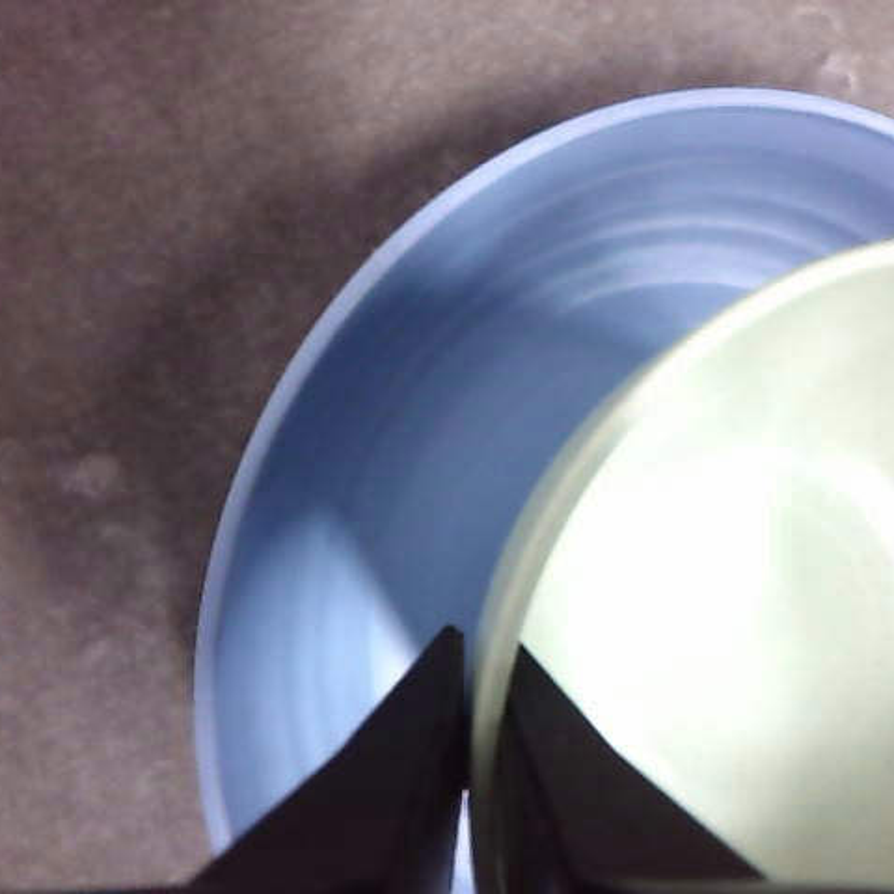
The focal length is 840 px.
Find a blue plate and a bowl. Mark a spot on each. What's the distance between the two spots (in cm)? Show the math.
Blue plate: pixel (419, 410), depth: about 15.5 cm
Bowl: pixel (781, 567), depth: about 15.0 cm
Difference in the image plane: about 7.0 cm
Depth difference = 15.5 - 15.0 = 0.5 cm
Straight-line distance = sqrt(difference in the image plane^2 + depth difference^2) = sqrt(7.0^2 + 0.5^2) = 7.0 cm
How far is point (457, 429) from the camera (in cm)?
16.0
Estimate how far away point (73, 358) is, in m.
0.145
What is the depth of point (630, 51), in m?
0.171
